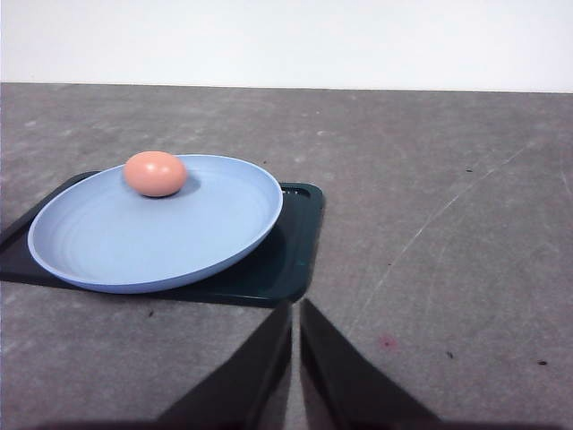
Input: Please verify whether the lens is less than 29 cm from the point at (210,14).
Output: No.
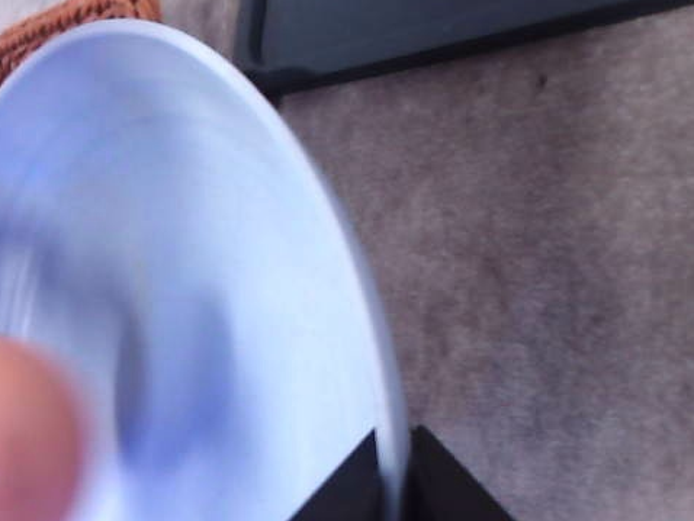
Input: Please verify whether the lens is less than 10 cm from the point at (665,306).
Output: No.
